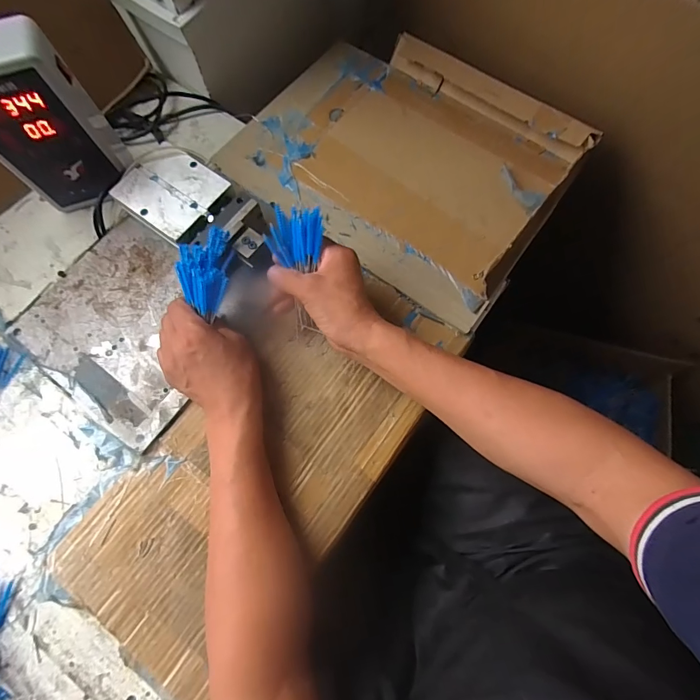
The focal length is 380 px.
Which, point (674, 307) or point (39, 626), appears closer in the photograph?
point (39, 626)

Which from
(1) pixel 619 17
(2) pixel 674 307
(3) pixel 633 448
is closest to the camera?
(3) pixel 633 448

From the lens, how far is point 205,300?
375 millimetres

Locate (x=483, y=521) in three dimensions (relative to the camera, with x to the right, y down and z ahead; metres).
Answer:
(0.159, 0.204, 0.458)

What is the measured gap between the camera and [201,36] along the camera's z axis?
19.47 inches

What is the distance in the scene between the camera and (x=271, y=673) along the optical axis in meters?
0.296

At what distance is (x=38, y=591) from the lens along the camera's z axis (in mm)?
374

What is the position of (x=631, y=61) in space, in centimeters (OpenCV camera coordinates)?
(36.3, -37.3, 49.6)

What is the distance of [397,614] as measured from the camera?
1.451 feet

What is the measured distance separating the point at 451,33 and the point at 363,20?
0.471 ft

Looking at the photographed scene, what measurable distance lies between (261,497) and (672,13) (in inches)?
25.84

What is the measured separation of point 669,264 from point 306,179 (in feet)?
2.134

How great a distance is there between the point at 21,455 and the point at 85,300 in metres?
0.183

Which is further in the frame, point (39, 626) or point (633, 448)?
point (39, 626)

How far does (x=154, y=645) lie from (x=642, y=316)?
39.19 inches

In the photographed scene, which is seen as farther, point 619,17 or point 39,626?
point 619,17

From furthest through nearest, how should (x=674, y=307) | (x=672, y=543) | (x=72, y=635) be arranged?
(x=674, y=307)
(x=72, y=635)
(x=672, y=543)

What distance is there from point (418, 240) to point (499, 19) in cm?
34.5

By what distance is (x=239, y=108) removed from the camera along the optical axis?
569 millimetres

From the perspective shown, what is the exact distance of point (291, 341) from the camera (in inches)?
17.42

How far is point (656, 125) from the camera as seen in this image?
0.552 m

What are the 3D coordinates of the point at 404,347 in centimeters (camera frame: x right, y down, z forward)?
(4.9, -0.2, 34.5)

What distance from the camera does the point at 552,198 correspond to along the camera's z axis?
464 mm
